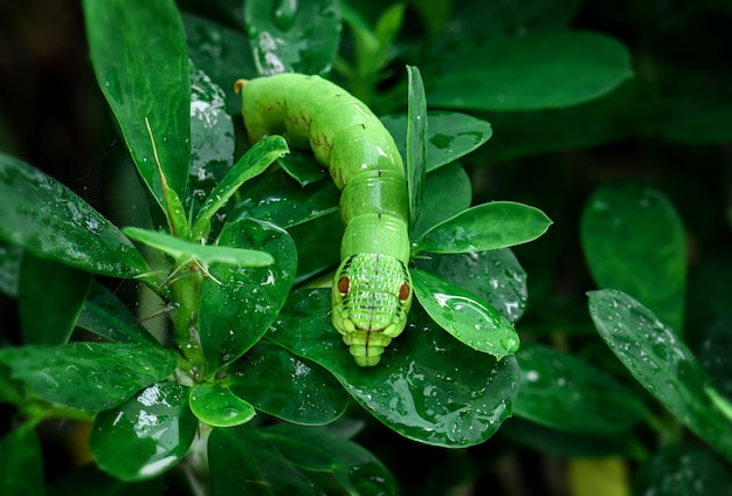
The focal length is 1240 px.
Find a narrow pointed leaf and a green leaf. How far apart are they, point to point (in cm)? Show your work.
Narrow pointed leaf: at (485, 228), depth ≈ 21.8 cm
Green leaf: at (407, 376), depth ≈ 21.2 cm
Gap in the image plane ≈ 2.9 cm
Depth gap = 21.8 - 21.2 = 0.6 cm
Straight-line distance = sqrt(gap in the image plane^2 + depth gap^2) = sqrt(2.9^2 + 0.6^2) = 3.0 cm
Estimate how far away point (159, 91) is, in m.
0.22
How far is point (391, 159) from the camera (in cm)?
23.9
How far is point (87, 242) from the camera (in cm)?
20.9
